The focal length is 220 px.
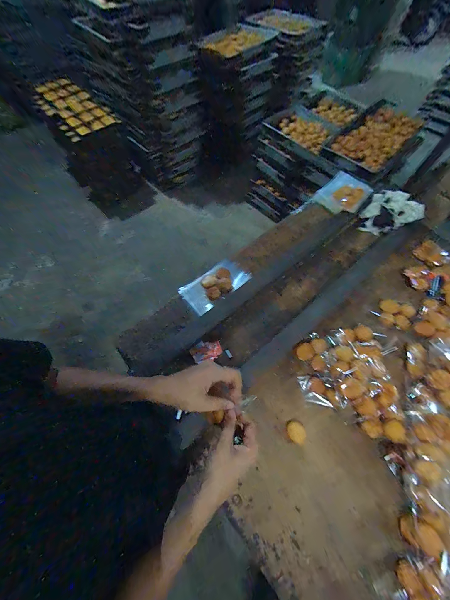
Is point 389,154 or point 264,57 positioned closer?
point 389,154

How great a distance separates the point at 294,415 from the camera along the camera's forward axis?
0.60 m

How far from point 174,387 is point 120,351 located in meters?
0.35

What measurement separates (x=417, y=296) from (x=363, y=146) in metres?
1.15

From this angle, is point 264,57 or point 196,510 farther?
point 264,57

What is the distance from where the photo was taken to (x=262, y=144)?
63.44 inches

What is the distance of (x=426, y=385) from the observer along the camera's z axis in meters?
0.62

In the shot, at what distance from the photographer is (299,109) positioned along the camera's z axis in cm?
175.2

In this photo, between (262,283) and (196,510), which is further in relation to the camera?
(262,283)

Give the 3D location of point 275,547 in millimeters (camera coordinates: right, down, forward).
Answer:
(113, 555, 505)

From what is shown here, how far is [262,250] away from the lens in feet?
2.68

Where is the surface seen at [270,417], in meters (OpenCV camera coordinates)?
(0.122, 0.318, 0.608)

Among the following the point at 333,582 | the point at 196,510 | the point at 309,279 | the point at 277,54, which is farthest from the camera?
the point at 277,54

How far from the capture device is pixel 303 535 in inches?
20.21

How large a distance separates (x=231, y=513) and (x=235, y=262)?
68.4 cm

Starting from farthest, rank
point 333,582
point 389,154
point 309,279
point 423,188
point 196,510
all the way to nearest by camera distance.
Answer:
point 423,188 > point 389,154 > point 309,279 > point 333,582 > point 196,510

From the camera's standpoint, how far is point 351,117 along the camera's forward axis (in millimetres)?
1637

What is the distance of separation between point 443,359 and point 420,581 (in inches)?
19.00

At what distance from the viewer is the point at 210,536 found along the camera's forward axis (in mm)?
503

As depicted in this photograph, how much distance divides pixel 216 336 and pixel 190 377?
0.31 meters

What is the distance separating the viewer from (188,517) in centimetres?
32.0

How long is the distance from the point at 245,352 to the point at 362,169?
149.2 cm

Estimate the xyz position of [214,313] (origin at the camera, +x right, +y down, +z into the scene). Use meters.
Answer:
(-0.033, 0.042, 0.716)
